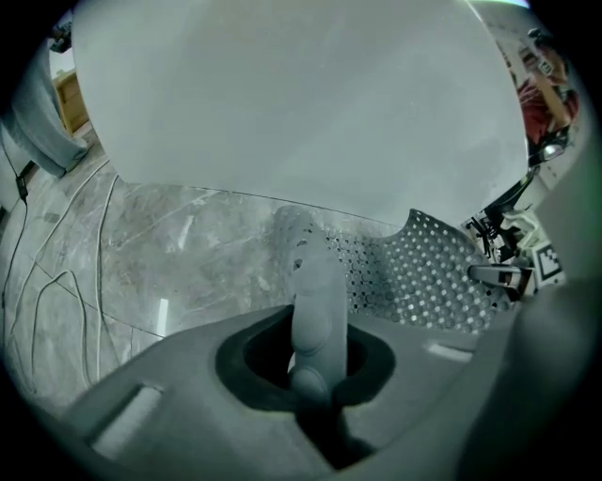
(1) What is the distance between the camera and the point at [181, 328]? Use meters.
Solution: 0.185 metres
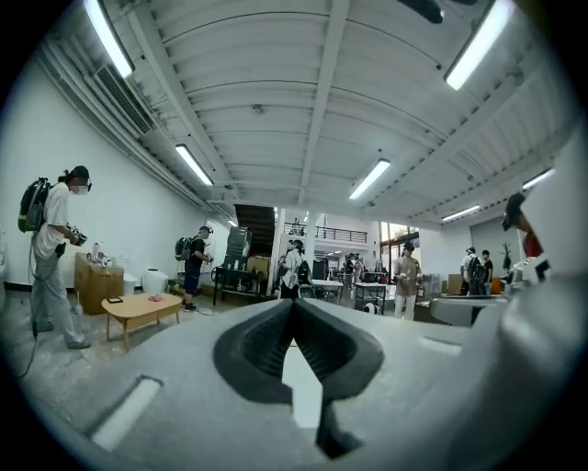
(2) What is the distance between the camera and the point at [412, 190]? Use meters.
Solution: 2.537 metres
